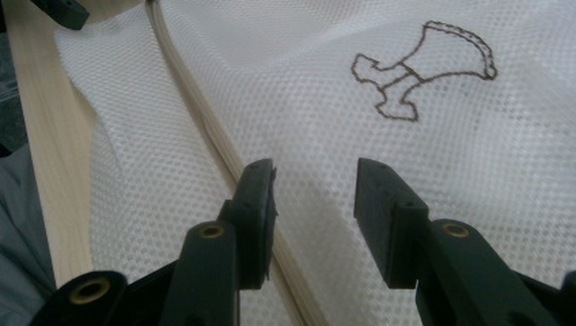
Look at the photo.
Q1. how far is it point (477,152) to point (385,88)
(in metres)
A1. 0.067

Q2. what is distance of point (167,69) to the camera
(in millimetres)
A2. 211

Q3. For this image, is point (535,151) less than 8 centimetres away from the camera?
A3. No

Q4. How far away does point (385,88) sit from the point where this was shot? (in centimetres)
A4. 19.1

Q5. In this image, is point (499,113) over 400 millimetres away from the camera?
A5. No

